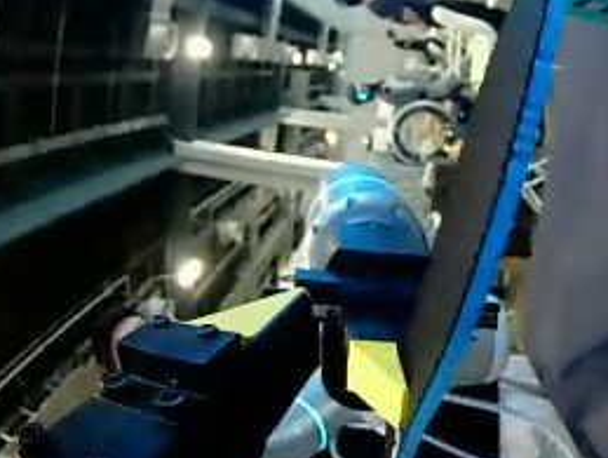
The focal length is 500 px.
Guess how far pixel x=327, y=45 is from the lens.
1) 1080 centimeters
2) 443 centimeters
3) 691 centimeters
3)
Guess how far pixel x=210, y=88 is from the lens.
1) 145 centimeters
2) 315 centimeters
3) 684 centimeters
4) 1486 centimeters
3)
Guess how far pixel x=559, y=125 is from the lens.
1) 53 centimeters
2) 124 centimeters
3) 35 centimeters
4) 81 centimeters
4)
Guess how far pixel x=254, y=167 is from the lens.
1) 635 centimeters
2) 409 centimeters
1)
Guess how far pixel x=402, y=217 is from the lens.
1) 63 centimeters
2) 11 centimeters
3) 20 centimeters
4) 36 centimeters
4)
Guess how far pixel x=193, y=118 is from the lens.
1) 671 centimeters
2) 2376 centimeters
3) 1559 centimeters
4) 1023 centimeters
1)
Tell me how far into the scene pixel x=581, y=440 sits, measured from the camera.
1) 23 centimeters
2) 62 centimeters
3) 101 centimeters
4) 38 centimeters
2)
